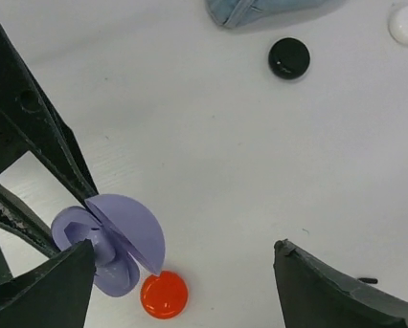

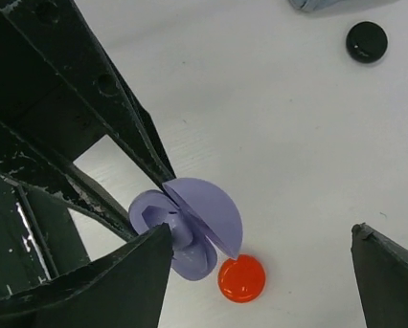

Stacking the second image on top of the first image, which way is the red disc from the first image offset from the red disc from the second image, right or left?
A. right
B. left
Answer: B
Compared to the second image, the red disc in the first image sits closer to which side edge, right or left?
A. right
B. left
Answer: B
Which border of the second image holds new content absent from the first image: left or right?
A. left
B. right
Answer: A
